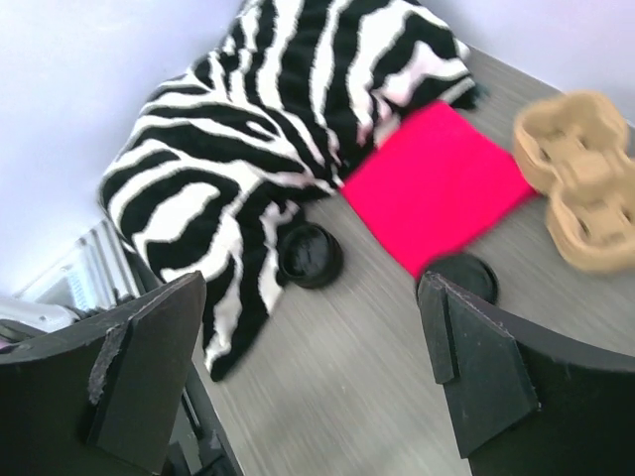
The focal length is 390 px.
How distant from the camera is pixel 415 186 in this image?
575 mm

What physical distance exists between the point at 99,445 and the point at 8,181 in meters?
0.78

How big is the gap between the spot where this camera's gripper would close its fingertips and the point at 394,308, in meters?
0.40

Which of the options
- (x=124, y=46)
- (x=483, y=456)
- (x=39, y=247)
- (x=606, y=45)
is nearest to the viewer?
(x=483, y=456)

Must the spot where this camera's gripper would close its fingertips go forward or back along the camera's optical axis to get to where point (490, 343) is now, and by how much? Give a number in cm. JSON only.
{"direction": "back", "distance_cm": 5.6}

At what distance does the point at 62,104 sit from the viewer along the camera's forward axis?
24.96 inches

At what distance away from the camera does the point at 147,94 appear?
69.8 centimetres

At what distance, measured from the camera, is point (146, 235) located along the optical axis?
0.57 m

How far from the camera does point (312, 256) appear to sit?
562 millimetres

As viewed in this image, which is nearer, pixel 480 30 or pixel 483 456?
pixel 483 456

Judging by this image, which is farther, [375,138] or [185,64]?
[185,64]

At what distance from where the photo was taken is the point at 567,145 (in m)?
0.49

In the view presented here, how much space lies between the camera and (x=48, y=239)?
0.78 meters

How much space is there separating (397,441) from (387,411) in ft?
0.12

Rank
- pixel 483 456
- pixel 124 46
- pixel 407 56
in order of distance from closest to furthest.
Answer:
pixel 483 456
pixel 407 56
pixel 124 46

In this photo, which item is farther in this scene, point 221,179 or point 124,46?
point 124,46

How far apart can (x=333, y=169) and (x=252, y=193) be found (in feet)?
0.48

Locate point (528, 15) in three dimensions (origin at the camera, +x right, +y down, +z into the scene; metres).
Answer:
(0.297, -0.315, 0.545)

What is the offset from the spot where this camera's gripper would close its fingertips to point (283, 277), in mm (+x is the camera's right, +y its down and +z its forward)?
(-51, 42, 438)

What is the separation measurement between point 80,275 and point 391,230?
2.051 ft

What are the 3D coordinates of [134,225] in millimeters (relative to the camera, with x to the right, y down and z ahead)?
(-280, -18, 586)

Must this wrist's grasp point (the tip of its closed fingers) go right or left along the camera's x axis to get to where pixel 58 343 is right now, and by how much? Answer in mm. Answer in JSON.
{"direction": "left", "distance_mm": 50}

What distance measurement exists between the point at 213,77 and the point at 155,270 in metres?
0.30

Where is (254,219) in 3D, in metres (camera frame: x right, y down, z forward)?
(-0.093, -0.026, 0.560)

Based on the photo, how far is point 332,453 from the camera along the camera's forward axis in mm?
479

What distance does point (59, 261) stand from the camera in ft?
2.67

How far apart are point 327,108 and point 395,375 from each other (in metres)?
0.38
